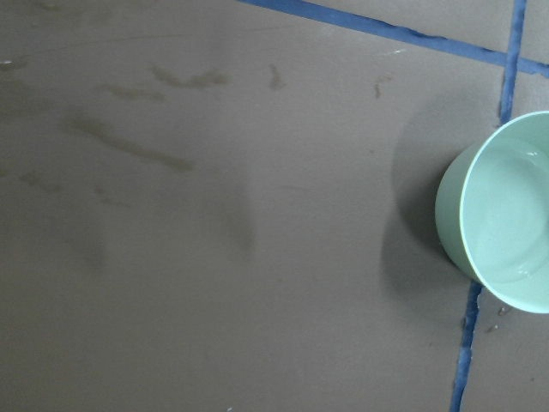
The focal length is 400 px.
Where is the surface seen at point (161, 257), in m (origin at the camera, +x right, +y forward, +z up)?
(-0.068, 0.239, -0.030)

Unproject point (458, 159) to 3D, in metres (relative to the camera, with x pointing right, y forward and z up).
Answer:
(0.117, 0.254, 0.031)

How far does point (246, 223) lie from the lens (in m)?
0.248

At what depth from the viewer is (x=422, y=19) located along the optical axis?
0.265 meters

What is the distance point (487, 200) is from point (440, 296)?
73mm

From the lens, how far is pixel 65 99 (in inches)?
8.99

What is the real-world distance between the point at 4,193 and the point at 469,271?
272 millimetres

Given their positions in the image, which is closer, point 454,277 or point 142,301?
point 142,301

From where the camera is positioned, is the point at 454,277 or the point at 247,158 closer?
the point at 247,158

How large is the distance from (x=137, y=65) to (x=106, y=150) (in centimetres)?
5.3

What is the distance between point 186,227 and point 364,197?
0.376ft

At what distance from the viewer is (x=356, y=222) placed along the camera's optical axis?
0.853 feet

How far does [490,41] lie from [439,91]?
5.3 cm

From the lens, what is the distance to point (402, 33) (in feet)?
0.862

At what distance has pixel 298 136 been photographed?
252 mm

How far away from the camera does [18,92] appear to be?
224mm

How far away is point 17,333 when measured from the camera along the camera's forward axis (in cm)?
22.7

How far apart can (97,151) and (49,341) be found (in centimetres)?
11.3

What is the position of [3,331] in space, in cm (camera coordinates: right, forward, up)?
(-15.4, 22.5, -7.0)

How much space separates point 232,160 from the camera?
0.805 feet

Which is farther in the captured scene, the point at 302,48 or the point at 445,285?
the point at 445,285
